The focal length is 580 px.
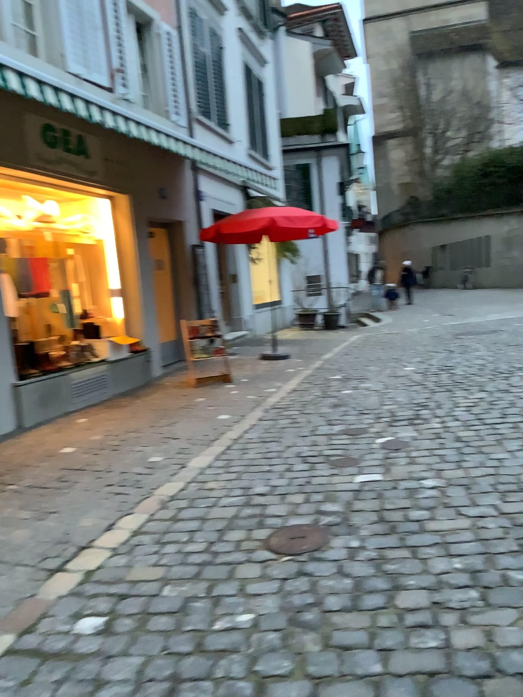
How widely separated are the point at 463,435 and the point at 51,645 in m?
2.86

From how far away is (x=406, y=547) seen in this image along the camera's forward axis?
8.34ft

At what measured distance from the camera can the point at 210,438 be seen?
454 cm

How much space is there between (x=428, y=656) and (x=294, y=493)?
1546mm

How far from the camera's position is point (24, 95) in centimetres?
359

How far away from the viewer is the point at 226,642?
2043mm

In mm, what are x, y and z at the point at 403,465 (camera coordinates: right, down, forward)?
(877, 766, 3557)

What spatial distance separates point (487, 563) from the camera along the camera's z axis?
91.7 inches

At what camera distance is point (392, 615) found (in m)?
2.07

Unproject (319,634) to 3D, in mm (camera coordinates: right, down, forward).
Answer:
(204, 1024, 2021)

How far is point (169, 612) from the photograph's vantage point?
228 cm

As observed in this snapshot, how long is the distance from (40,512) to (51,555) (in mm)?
575

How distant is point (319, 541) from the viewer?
2703 millimetres

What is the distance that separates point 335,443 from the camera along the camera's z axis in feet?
13.6

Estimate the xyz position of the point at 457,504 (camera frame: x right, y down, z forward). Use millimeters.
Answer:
(993, 820, 2916)

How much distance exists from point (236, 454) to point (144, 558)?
1441 mm

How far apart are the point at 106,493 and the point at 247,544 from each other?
1.21 meters
